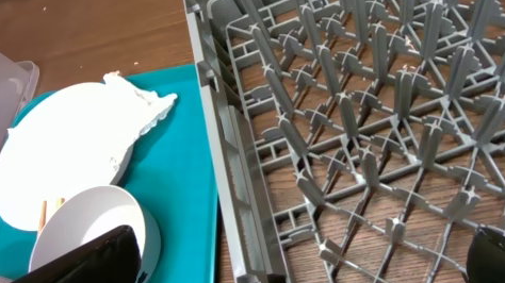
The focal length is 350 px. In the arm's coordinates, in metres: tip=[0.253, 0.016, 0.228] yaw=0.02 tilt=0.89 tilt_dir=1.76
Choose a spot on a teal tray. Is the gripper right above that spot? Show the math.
Teal tray: pixel (177, 163)
Spot straight below the gripper: (356, 271)
Gap right in the image: about -0.195 m
Gap up in the image: about 0.112 m
Image right, in the arm's axes = (cos(yaw), sin(yaw)) = (cos(0.02), sin(0.02)) = (1.000, 0.020)
Image up, in the arm's axes = (-sin(yaw), cos(yaw)) = (-0.020, 1.000)
Move = gap right * image right + gap up * image up = -0.195 * (1.000, 0.020) + 0.112 * (-0.020, 1.000) = (-0.197, 0.108) m
New position = tip + move = (0.253, 0.016) + (-0.197, 0.108) = (0.056, 0.124) m
Length of the move = sqrt((-0.197)^2 + 0.108^2) = 0.225 m
Lined up (within 0.02 m)? 0.225 >= 0.02, so no
